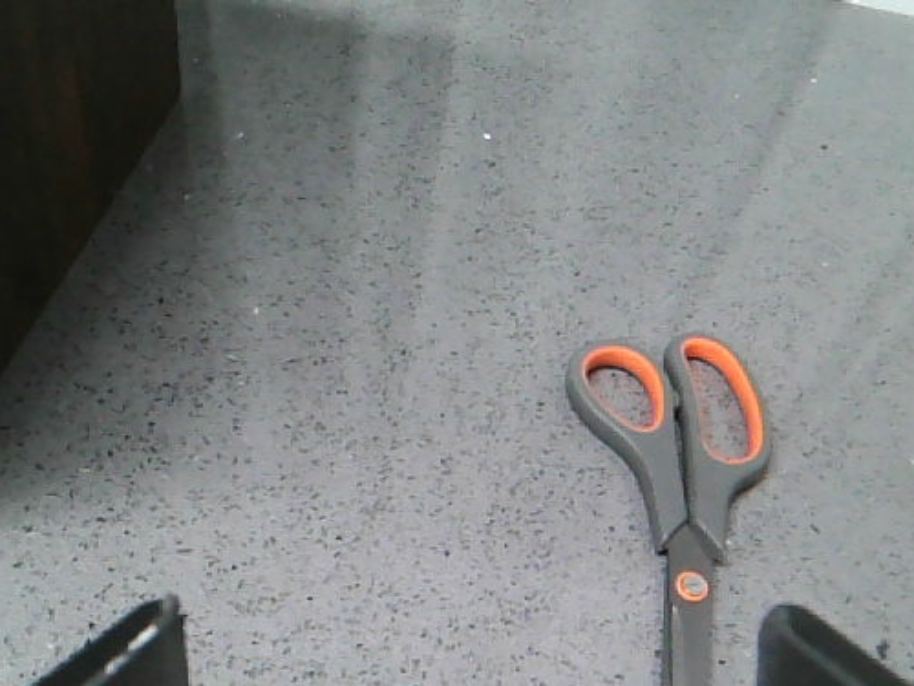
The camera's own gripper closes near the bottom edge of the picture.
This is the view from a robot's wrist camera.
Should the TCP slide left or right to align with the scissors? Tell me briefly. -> Pretty sure it's right.
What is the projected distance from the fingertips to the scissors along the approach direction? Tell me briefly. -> About 191 millimetres.
